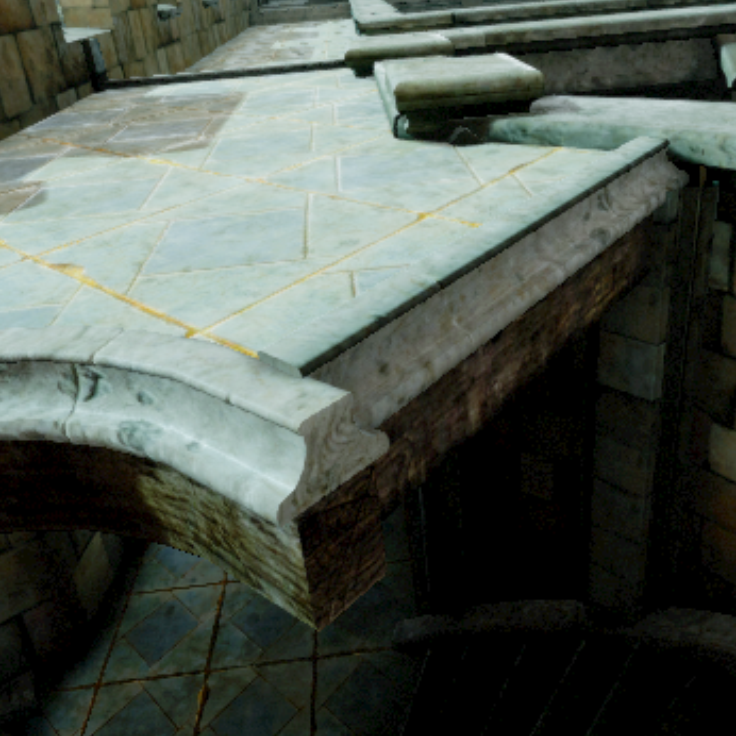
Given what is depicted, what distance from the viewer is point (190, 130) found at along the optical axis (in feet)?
16.6

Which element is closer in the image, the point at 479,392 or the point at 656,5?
the point at 479,392

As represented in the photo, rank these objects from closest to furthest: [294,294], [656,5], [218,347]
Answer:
[218,347]
[294,294]
[656,5]

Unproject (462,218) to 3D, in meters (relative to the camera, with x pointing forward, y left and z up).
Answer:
(2.91, -0.42, 0.67)

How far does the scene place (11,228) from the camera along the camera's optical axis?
11.1 ft

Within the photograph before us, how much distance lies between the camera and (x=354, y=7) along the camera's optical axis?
13.8 meters

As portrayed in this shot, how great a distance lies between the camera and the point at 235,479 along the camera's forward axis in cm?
182

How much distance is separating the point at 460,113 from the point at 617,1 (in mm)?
8311

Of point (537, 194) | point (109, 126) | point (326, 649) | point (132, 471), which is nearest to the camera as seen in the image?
point (132, 471)

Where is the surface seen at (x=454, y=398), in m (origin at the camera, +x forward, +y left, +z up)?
(2.37, -0.30, -0.09)

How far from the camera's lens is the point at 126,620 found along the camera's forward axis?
7.06 m

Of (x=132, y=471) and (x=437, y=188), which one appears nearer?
(x=132, y=471)

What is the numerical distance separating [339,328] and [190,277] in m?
0.92

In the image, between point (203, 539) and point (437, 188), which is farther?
point (437, 188)

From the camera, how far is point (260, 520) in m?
1.91

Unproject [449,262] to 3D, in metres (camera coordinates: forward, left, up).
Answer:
(2.29, -0.28, 0.37)

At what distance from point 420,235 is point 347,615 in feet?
16.1

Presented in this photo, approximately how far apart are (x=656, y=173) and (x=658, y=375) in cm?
115

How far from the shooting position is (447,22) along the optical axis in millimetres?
10214

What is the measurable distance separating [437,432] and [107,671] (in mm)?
5514

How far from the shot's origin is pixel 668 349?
3728mm

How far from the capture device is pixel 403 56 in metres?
6.47

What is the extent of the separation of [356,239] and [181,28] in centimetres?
1045
